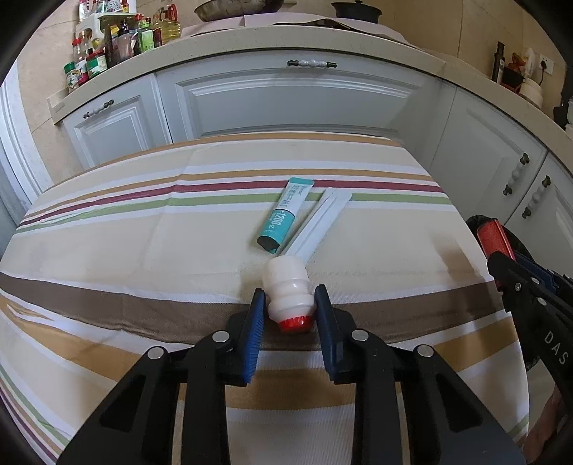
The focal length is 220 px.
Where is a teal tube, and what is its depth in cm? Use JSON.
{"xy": [285, 215], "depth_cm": 15.7}
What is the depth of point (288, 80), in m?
0.439
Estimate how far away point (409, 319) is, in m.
0.116
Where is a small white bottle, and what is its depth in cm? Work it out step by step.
Pixel: (285, 286)
Opposite edges: (280, 255), (295, 330)
Apparent size = √((295 − 280)² + (330 − 255)²) = 76 px
True size ≈ 4.1 cm
Depth = focal length × true size ÷ apparent size = 220 × 4.1 ÷ 76 = 11.9 cm
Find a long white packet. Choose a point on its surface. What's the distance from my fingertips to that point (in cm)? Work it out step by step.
Where the fingertips would meet: at (289, 297), depth ≈ 13.1 cm
Long white packet: at (319, 225), depth ≈ 15.3 cm
Forward = object depth − fingertip depth = 15.3 − 13.1 = 2.2 cm
Right of the fingertips ≈ 2.1 cm
Down from the fingertips ≈ -4.5 cm
Straight-line distance = √(forward² + right² + down²) = √(2.2² + 2.1² + (-4.5)²) = 5.4 cm
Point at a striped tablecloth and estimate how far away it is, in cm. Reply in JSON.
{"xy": [143, 250], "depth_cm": 14.9}
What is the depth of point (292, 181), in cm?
20.1
